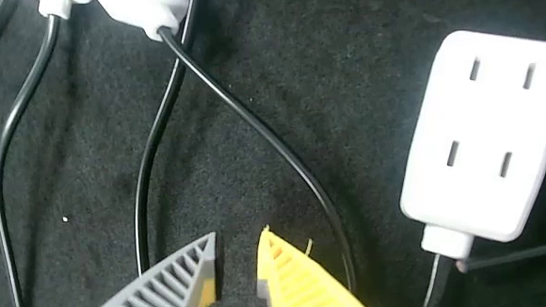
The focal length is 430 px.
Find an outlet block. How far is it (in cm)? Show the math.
Position in the image: (482, 138)
Endpoints: (452, 257), (511, 37)
Apparent size = √((511 - 452)² + (257 - 37)²) = 228 px
Physical size ≈ 5.6 cm
Depth = focal length × physical size / apparent size = 430 × 5.6 / 228 = 10.6 cm
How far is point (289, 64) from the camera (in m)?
0.144
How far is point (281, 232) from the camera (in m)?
0.145
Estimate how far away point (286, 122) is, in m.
0.144
